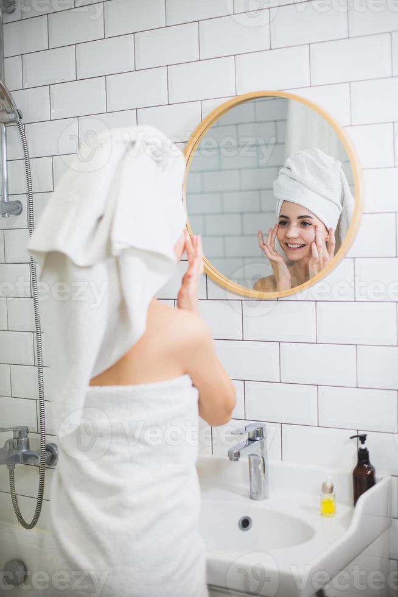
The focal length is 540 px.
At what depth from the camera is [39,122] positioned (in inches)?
65.9

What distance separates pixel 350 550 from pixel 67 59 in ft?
4.97

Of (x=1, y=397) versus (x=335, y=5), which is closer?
(x=335, y=5)

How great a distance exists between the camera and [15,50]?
1.70 meters

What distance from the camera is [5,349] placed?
1.77m

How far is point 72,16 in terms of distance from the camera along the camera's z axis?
1614mm

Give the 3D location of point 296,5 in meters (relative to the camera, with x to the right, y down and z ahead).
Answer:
(0.24, -0.73, 1.36)

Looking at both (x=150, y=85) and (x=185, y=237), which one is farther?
(x=150, y=85)

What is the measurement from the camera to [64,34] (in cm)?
162

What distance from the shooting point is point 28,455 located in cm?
163

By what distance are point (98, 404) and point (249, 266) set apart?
2.02 feet

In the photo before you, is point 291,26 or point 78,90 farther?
point 78,90

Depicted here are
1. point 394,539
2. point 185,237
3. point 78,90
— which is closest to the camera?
point 185,237

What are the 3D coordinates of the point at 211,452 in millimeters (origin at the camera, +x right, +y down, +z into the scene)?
(34, 426, 1505)

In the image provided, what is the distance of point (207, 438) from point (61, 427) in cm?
63

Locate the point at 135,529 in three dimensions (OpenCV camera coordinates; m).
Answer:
(-0.11, 0.40, 0.93)

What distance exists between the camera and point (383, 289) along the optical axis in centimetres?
131

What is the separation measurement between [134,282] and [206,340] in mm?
196

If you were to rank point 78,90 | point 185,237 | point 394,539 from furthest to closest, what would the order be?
1. point 78,90
2. point 394,539
3. point 185,237

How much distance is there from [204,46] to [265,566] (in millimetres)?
1260

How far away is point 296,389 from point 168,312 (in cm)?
55

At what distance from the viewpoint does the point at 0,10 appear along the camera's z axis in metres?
1.65

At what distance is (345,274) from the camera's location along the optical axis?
1.34m
